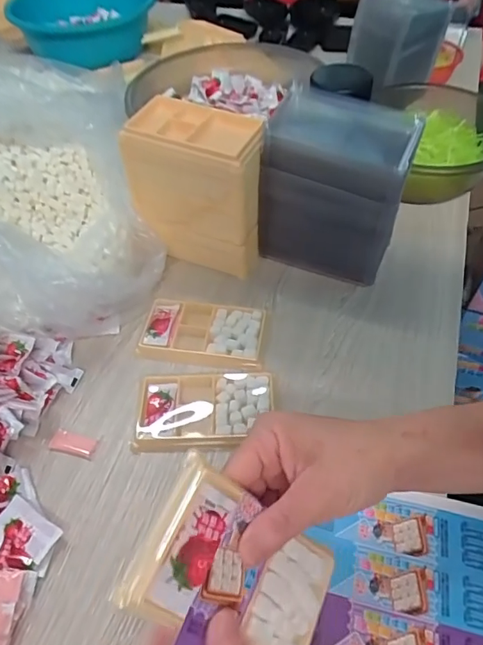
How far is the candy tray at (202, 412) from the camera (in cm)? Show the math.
Edge pixels: (138, 413), (273, 406)
Physical size ≈ 12.6 cm
Size in pixels = sqrt((273 - 138)^2 + (413 - 406)^2) = 135 px
Focal length ≈ 480 px
Distance from the camera = focal length * physical size / size in pixels = 480 * 12.6 / 135 = 44.8 cm
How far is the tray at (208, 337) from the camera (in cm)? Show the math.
Edge pixels: (144, 328), (262, 341)
Physical size ≈ 12.5 cm
Size in pixels = sqrt((262 - 144)^2 + (341 - 328)^2) = 119 px
Distance from the camera = focal length * physical size / size in pixels = 480 * 12.5 / 119 = 50.4 cm
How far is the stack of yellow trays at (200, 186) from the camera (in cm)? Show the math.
Edge pixels: (191, 102), (191, 262)
Physical size ≈ 18.0 cm
Size in pixels = 262 - 102 = 160 px
Distance from the camera = focal length * physical size / size in pixels = 480 * 18.0 / 160 = 54.0 cm
